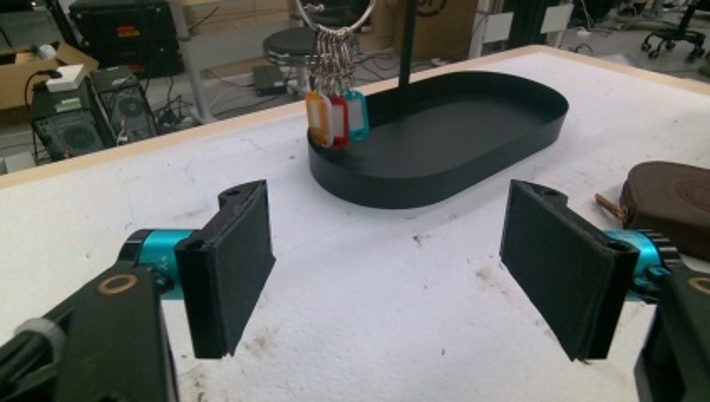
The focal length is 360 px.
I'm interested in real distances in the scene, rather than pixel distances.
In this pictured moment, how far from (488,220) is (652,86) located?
41.0cm

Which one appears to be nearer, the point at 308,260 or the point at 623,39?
the point at 308,260

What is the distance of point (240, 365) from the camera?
0.19 meters

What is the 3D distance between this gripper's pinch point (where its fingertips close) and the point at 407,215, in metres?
0.17

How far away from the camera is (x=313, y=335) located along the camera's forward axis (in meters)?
0.20

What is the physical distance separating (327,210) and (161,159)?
187 mm

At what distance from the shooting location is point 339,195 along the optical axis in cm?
29.9

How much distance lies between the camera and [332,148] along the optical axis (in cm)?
35.3

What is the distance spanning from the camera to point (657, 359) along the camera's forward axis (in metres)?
0.07

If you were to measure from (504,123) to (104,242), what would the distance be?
0.40 metres

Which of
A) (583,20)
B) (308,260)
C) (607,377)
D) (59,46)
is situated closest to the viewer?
(607,377)

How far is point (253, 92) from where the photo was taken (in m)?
2.16

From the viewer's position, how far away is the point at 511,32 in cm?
134.2

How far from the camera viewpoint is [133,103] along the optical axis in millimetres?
1407

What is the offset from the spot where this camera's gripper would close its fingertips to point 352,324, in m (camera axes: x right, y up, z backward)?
(-0.011, -0.063, -0.094)

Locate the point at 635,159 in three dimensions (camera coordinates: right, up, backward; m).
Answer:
(0.267, 0.039, -0.344)

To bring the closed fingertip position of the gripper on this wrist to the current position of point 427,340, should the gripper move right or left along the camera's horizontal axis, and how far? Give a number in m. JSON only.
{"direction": "right", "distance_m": 0.030}

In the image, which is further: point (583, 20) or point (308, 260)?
point (583, 20)

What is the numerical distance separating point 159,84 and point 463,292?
2563 millimetres

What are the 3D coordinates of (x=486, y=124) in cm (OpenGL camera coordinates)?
(14.6, 8.5, -40.4)

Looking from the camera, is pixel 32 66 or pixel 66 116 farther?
pixel 32 66

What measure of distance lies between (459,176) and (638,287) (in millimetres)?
223

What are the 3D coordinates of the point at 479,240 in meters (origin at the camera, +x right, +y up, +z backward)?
(0.089, -0.028, -0.260)

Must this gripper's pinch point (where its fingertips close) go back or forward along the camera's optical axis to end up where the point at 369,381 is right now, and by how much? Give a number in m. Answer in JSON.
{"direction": "forward", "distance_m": 0.068}

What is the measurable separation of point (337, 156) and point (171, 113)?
1783mm

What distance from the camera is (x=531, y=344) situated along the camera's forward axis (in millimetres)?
196

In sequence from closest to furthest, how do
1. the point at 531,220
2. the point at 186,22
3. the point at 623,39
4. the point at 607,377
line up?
the point at 531,220, the point at 607,377, the point at 186,22, the point at 623,39
